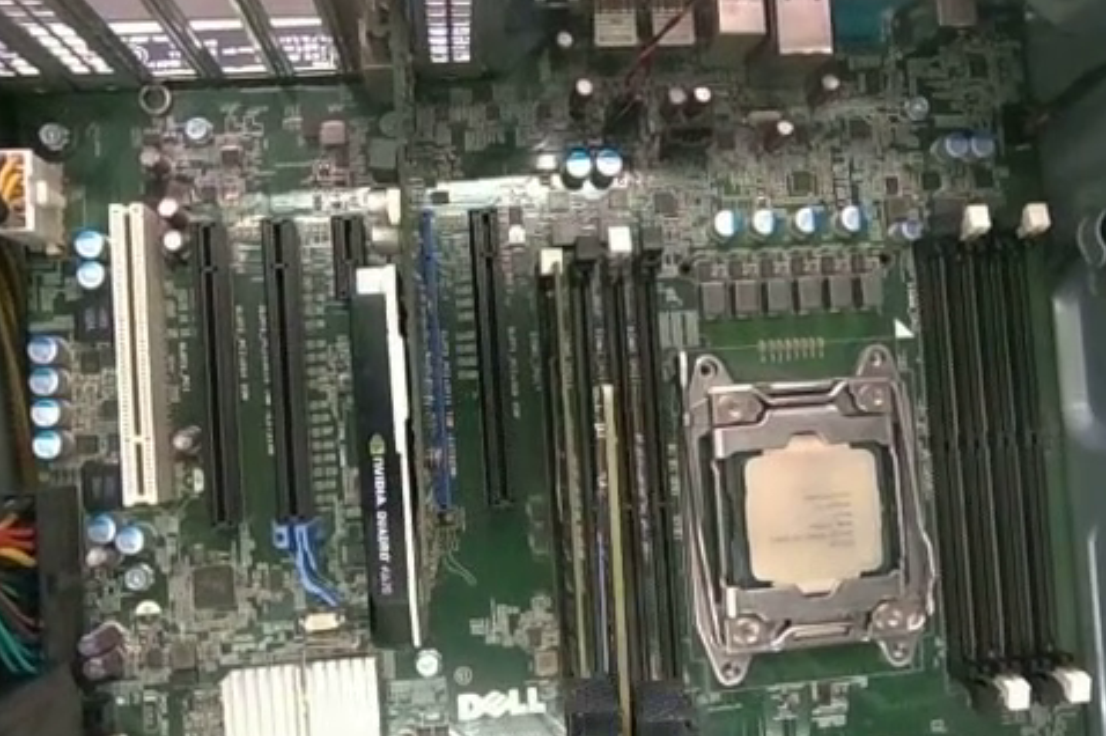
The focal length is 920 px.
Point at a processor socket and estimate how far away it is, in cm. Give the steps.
Pixel: (806, 514)
Edges: (791, 383), (820, 645)
Apparent size = sqrt((820 - 791)^2 + (645 - 383)^2) = 264 px
Real size ≈ 8.3 cm
Distance from the camera = focal length * real size / apparent size = 920 * 8.3 / 264 = 28.9 cm
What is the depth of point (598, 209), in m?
0.29
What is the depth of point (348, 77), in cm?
27.9
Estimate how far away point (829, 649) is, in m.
0.29
